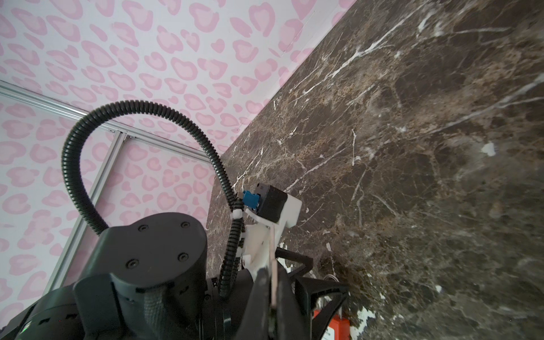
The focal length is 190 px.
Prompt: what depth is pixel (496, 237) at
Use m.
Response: 0.146m

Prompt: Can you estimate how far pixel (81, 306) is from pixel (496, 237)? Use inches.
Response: 11.2in

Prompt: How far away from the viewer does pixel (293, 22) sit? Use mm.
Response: 434mm

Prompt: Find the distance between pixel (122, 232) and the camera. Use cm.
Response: 12.5cm

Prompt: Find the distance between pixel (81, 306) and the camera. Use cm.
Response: 10.7cm

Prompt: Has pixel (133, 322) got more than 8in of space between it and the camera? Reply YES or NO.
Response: NO

